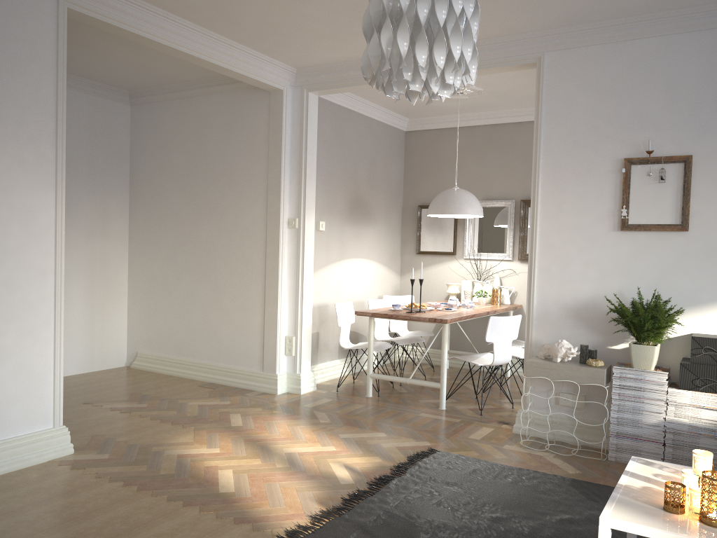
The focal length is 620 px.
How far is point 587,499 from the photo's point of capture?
324 cm

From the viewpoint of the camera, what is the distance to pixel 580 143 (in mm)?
4177

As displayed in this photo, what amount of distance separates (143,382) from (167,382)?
0.21 metres

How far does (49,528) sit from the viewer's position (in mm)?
2729

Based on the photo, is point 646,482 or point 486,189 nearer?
point 646,482

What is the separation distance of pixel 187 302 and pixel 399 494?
3.42m

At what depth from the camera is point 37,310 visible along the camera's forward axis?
11.5 feet

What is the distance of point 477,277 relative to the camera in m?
6.81

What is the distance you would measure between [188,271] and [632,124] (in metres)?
4.01

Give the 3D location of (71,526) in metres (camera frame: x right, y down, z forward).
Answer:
(-1.28, 1.10, 2.76)

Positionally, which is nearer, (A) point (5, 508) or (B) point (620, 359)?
(A) point (5, 508)

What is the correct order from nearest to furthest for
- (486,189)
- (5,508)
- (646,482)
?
(646,482) < (5,508) < (486,189)

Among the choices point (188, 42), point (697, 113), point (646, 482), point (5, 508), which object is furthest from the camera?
point (188, 42)

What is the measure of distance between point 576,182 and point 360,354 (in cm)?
317

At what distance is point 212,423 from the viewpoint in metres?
4.42

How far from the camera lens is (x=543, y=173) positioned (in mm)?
4308

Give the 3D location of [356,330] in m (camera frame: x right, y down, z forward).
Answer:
(-0.02, 0.55, 6.51)

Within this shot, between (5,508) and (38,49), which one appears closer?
(5,508)

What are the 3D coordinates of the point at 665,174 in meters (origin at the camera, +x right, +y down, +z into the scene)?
(1.93, -0.65, 3.90)

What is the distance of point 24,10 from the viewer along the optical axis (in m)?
3.37

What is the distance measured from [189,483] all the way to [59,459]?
897 millimetres

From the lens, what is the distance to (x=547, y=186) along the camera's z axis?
429 cm

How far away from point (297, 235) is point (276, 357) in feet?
3.55
